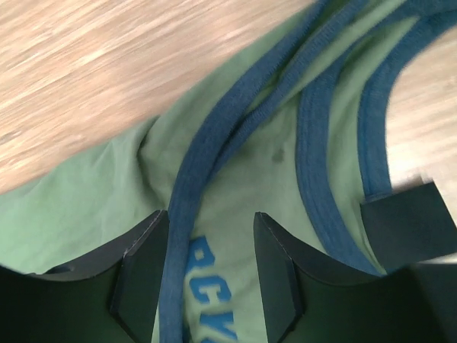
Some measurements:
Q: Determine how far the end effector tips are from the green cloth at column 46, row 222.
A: The gap is 14.2 centimeters.
